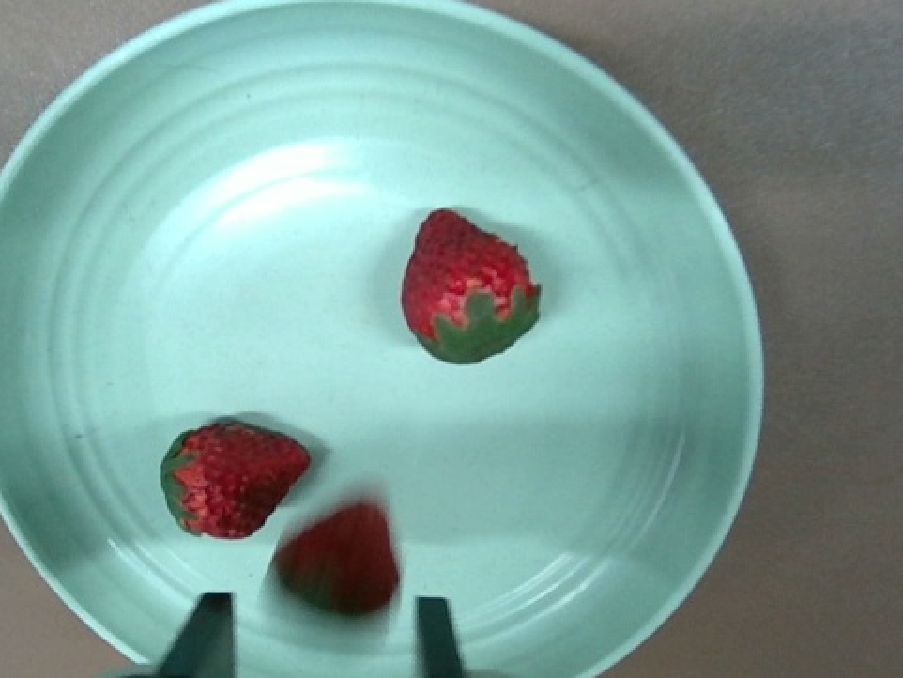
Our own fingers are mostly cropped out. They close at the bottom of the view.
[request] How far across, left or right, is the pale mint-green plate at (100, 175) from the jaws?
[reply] Relative to the jaws, the side-to-side position of the pale mint-green plate is 2.2 in to the left.
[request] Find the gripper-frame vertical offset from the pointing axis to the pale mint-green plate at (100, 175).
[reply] The gripper's vertical error to the pale mint-green plate at (100, 175), expressed in its own frame, is 4.4 in up.
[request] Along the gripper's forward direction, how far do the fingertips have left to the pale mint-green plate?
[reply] The approach depth from the fingertips to the pale mint-green plate is about 0.8 in.
